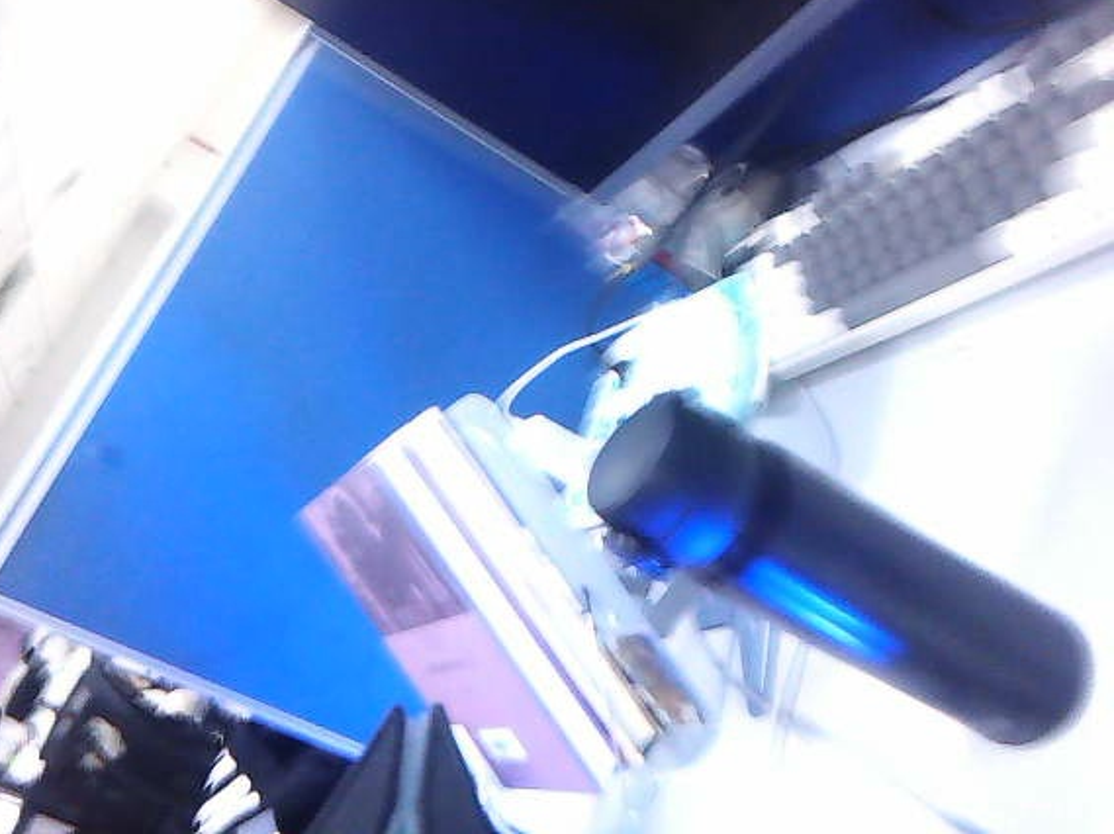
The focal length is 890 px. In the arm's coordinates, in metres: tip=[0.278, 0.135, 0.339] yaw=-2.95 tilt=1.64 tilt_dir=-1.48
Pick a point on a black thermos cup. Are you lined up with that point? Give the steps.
Black thermos cup: pixel (842, 590)
Where the gripper would land, going straight down: below the image
Error right in the image ~ -0.050 m
Error up in the image ~ 0.212 m
Image right, in the arm's axes = (cos(yaw), sin(yaw)) = (cos(-2.95), sin(-2.95)) = (-0.982, -0.190)
Image up, in the arm's axes = (-sin(yaw), cos(yaw)) = (0.190, -0.982)
Move = error right * image right + error up * image up = -0.050 * (-0.982, -0.190) + 0.212 * (0.190, -0.982) = (0.089, -0.199) m
Goal = tip + move = (0.278, 0.135) + (0.089, -0.199) = (0.367, -0.064) m
Length of the move = sqrt(0.089**2 + (-0.199)**2) = 0.218 m
Lined up (within 0.02 m)? 0.218 >= 0.02, so no
